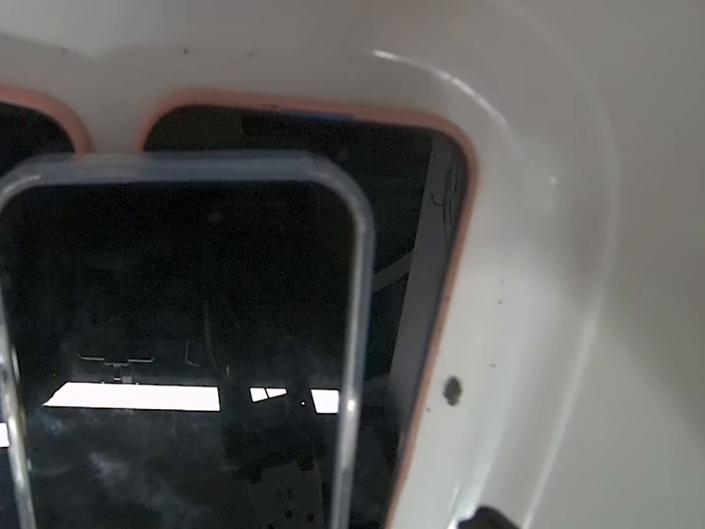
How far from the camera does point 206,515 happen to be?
121mm

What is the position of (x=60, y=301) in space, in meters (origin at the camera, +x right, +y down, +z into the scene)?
(-0.057, 0.007, 0.094)

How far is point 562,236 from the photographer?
0.470ft

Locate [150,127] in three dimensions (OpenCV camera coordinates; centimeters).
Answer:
(-4.1, -2.6, 9.9)

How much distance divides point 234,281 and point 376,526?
0.080 meters

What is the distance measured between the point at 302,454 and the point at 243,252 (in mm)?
48

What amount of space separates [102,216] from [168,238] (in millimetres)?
13

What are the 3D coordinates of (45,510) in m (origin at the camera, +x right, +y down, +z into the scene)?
(-0.069, 0.053, 0.108)

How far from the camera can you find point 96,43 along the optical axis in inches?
3.85

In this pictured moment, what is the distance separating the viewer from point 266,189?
99 mm

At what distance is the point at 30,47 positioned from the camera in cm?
9.3

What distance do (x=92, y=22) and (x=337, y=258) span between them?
2.66 inches

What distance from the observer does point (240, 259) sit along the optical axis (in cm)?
10.3

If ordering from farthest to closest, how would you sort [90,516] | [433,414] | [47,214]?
[433,414]
[90,516]
[47,214]

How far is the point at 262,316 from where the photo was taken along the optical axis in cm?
10.8

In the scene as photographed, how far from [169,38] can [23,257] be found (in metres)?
0.052

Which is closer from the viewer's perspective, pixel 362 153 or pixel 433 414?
pixel 362 153

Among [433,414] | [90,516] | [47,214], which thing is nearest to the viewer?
[47,214]

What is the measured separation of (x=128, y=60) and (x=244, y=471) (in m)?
0.089

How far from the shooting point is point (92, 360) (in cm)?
10.0

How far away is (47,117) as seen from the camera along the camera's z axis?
3.64 inches

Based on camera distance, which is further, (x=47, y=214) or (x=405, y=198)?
(x=405, y=198)

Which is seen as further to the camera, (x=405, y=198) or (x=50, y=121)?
(x=405, y=198)
